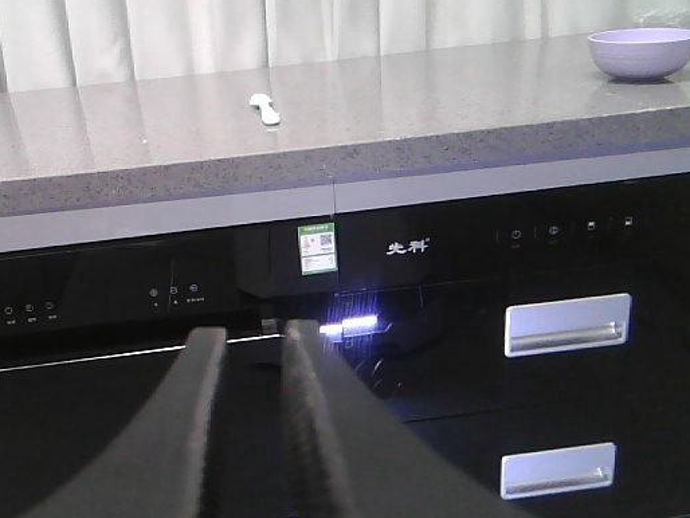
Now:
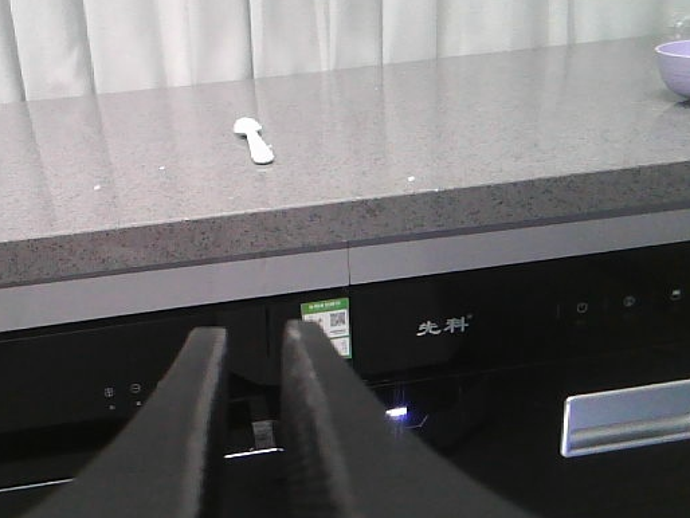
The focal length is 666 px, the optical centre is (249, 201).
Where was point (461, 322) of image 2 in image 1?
[421, 244]
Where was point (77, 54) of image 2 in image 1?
[119, 47]
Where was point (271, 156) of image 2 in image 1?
[278, 120]
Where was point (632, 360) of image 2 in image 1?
[559, 278]
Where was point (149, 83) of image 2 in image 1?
[180, 71]
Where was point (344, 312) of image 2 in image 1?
[331, 234]
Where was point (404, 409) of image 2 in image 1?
[375, 318]
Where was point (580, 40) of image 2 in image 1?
[552, 34]
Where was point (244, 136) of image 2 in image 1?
[258, 107]
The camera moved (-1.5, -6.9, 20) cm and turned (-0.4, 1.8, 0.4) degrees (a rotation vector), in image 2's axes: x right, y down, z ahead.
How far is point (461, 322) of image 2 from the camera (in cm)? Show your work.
Match in image 1: (421, 244)
Lens distortion: small
Without the rotation = (421, 244) rotated by (0.4, -1.8, -0.4) degrees = (399, 238)
Shift in y = 238 - 322 = -84 px
Pixels from centre = 238 - 201 = 37 px
Depth = (focal length * move down - pixels from centre * move ahead) / shift = (666 * (-6.9) - 37 * 20) / (-84) = (-4595.4 - 740) / (-84) = -5335.4 / (-84) = 63.5 cm
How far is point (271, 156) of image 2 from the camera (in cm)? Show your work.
Match in image 1: (278, 120)
Lens distortion: small
Without the rotation = (278, 120) rotated by (0.4, -1.8, -0.4) degrees = (256, 115)
Shift in y = 115 - 156 = -41 px
Pixels from centre = 115 - 201 = -86 px
Depth = (focal length * move down - pixels from centre * move ahead) / shift = (666 * (-6.9) - (-86) * 20) / (-41) = (-4595.4 - (-1720)) / (-41) = -2875.4 / (-41) = 70.1 cm
